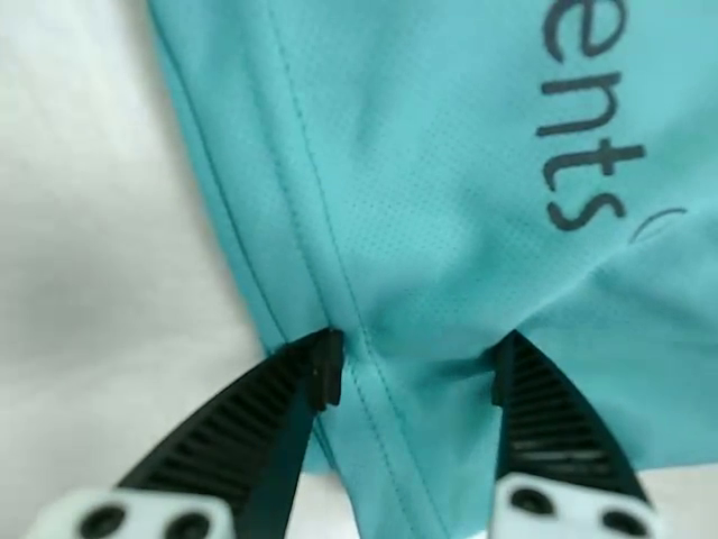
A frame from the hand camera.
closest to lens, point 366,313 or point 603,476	point 603,476
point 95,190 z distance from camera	4.4 in
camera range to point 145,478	3.3 in
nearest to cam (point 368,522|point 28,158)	point 28,158
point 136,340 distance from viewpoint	5.1 in
